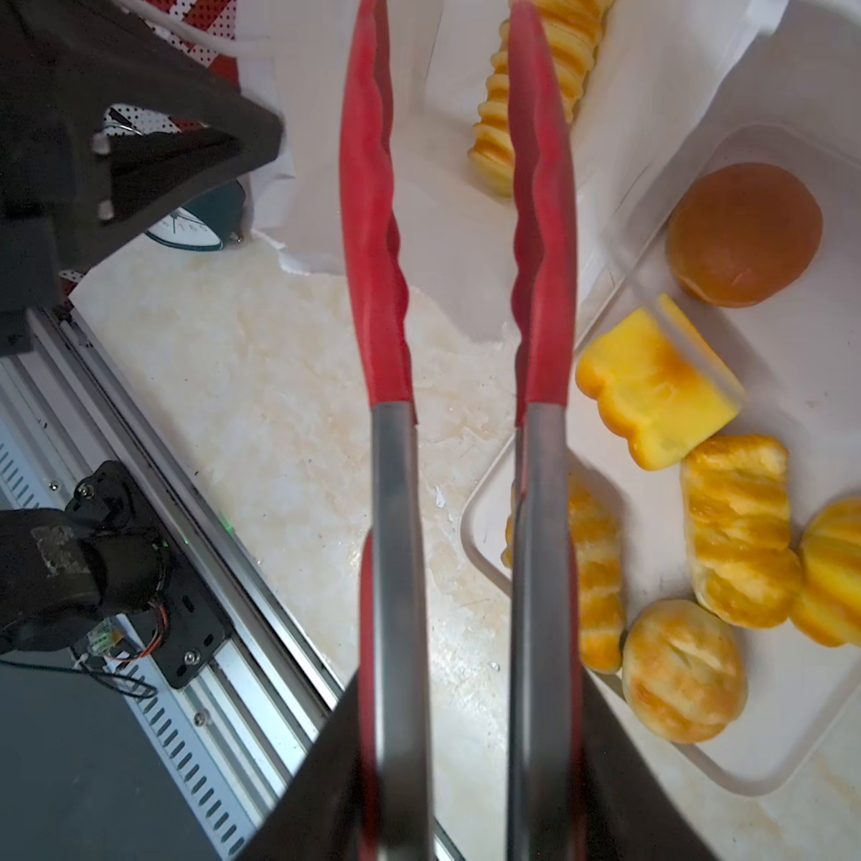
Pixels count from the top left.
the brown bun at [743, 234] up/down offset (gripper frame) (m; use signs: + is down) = -0.049
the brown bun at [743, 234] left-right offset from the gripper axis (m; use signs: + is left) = -0.182
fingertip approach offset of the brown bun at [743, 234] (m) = 0.277
